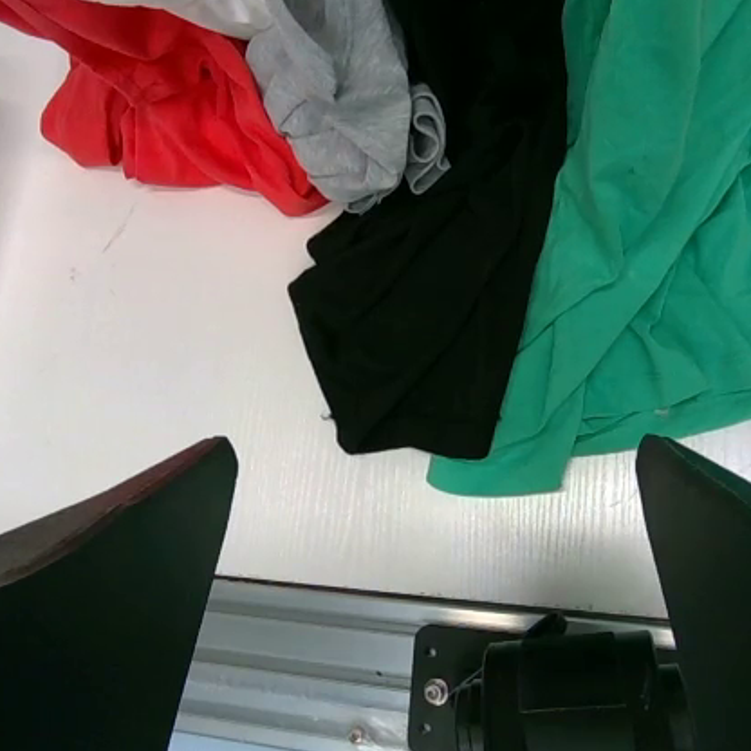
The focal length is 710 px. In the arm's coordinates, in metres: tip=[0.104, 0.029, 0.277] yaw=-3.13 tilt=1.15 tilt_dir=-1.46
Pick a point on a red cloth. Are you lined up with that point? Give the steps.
Red cloth: at (157, 98)
Spot straight below the gripper: (542, 515)
Offset right in the picture: about -0.247 m
Offset up in the picture: about 0.280 m
Picture right, in the arm's axes = (cos(yaw), sin(yaw)) = (cos(-3.13), sin(-3.13)) = (-1.000, -0.012)
Picture up, in the arm's axes = (-sin(yaw), cos(yaw)) = (0.012, -1.000)
Move = offset right * picture right + offset up * picture up = -0.247 * (-1.000, -0.012) + 0.280 * (0.012, -1.000) = (0.250, -0.277) m
Goal = tip + move = (0.104, 0.029) + (0.250, -0.277) = (0.354, -0.248) m
Distance to move = sqrt(0.250^2 + (-0.277)^2) = 0.373 m
Lined up (within 0.02 m)? 0.373 >= 0.02, so no
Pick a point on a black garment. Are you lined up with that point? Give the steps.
Black garment: at (410, 302)
Spot straight below the gripper: (542, 515)
Offset right in the picture: about -0.074 m
Offset up in the picture: about 0.128 m
Picture right, in the arm's axes = (cos(yaw), sin(yaw)) = (cos(-3.13), sin(-3.13)) = (-1.000, -0.012)
Picture up, in the arm's axes = (-sin(yaw), cos(yaw)) = (0.012, -1.000)
Move = offset right * picture right + offset up * picture up = -0.074 * (-1.000, -0.012) + 0.128 * (0.012, -1.000) = (0.076, -0.127) m
Goal = tip + move = (0.104, 0.029) + (0.076, -0.127) = (0.180, -0.098) m
Distance to move = sqrt(0.076^2 + (-0.127)^2) = 0.148 m
Lined up (within 0.02 m)? 0.148 >= 0.02, so no
